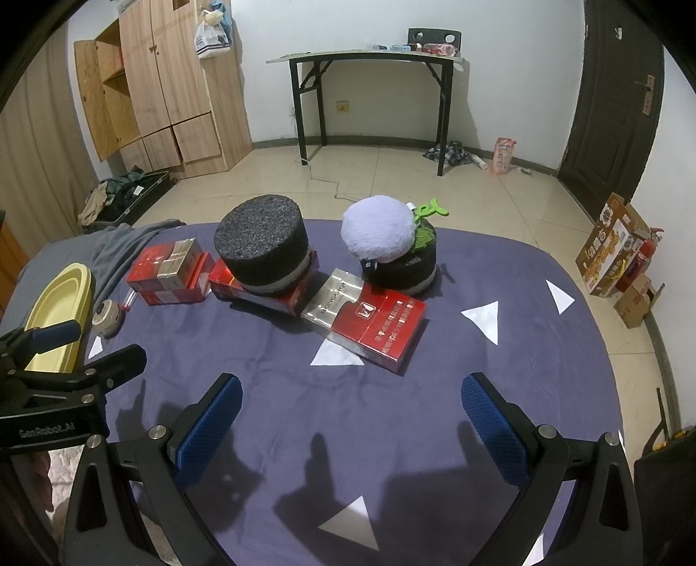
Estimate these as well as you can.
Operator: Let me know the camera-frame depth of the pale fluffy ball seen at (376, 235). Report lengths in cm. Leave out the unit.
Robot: 19.1
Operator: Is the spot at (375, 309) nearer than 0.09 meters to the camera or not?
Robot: No
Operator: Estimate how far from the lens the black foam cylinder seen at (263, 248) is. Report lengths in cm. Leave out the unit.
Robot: 17.5
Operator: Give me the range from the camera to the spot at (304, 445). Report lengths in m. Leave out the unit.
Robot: 0.193
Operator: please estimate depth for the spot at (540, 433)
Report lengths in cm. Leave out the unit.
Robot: 6.0
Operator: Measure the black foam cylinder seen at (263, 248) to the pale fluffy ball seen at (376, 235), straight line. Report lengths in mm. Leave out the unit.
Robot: 80
